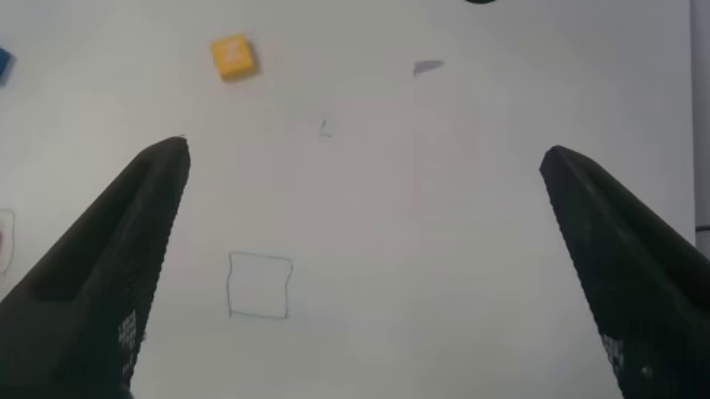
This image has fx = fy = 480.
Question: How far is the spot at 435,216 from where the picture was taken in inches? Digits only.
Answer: 15.9

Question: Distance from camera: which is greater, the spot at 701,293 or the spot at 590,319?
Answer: spot at 590,319

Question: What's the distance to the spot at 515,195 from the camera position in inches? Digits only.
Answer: 16.2

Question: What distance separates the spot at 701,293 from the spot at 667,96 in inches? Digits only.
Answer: 17.0

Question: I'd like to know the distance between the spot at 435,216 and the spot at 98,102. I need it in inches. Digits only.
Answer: 11.7

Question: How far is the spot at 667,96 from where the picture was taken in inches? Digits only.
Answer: 17.2

